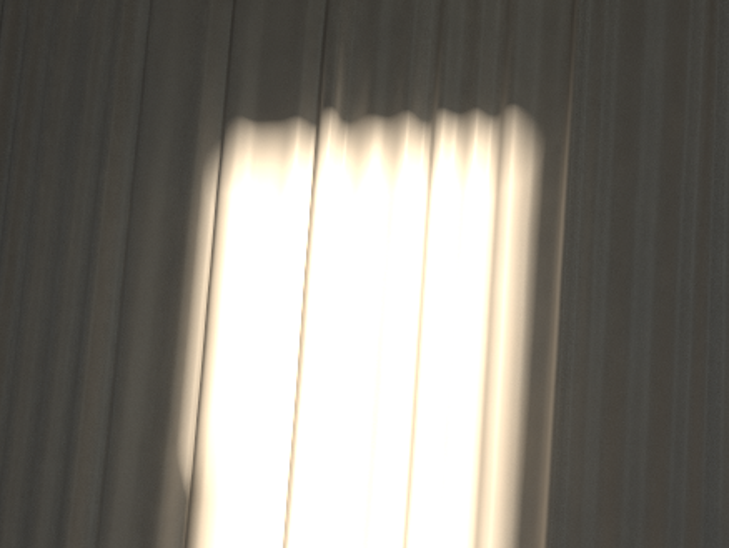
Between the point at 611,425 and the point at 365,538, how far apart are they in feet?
4.62

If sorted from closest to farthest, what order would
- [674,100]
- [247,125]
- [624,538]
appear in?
[624,538], [674,100], [247,125]

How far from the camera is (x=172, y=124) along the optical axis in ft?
28.7

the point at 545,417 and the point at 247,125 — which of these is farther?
the point at 247,125

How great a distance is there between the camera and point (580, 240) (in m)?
7.95

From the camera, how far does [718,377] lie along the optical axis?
754cm

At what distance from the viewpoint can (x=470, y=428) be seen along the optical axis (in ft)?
25.6

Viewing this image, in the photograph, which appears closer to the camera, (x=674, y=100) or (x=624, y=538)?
(x=624, y=538)

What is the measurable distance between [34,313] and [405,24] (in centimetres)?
272

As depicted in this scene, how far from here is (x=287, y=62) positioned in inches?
341

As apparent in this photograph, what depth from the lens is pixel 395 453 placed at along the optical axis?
7892 mm

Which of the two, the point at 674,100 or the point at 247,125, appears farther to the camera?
the point at 247,125

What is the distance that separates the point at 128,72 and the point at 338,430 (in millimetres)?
2608

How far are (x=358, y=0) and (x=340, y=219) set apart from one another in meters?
1.28

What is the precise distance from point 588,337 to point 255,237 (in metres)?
1.98

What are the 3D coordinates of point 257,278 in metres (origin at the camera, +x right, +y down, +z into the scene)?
(-0.61, 0.03, 8.35)

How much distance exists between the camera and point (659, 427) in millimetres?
7518

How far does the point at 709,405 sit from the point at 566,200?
1.31 m

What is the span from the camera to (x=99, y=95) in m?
8.96

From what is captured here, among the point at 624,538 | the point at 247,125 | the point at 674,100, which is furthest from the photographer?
the point at 247,125

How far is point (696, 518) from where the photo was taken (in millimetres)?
7331

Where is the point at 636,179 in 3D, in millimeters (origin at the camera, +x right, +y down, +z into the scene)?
(1402, -474, 7918)

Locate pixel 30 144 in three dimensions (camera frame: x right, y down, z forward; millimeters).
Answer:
(-2045, -796, 8994)
